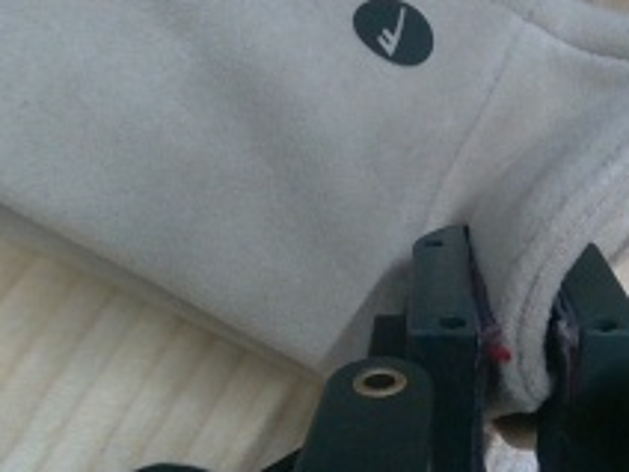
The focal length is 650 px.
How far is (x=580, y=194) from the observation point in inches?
3.42

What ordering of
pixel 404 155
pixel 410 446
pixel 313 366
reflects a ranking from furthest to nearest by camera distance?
pixel 404 155 > pixel 313 366 > pixel 410 446

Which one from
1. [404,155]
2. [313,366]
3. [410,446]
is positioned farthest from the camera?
[404,155]

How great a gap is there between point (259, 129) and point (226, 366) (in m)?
0.041

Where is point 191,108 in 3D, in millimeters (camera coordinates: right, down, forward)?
(-20, -22, 118)

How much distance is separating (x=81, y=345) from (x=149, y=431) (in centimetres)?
2.0

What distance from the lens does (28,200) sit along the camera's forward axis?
10.8 cm

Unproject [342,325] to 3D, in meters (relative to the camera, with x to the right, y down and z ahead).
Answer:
(0.005, 0.014, 0.101)

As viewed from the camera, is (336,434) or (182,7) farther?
(182,7)

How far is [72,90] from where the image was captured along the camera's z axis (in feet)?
0.384

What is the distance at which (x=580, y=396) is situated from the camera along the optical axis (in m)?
0.073

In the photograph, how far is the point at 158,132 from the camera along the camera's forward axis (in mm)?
115

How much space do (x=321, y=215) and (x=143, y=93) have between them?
0.037 metres

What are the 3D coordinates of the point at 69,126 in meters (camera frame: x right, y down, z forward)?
(-0.038, -0.017, 0.113)

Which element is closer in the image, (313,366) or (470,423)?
(470,423)

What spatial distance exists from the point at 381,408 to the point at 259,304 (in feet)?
0.131

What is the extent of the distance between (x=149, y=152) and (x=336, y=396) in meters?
0.060

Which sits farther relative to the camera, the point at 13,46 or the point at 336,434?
the point at 13,46

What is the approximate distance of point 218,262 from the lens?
0.105 m

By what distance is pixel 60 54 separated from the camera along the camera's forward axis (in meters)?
0.121

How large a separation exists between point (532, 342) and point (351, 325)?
0.099ft

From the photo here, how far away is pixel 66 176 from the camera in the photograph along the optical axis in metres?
0.110

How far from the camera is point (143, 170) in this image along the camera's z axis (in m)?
0.111
